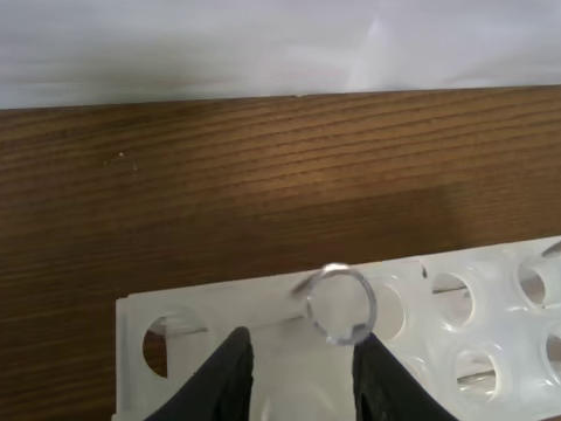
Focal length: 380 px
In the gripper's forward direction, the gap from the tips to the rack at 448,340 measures 15 mm.
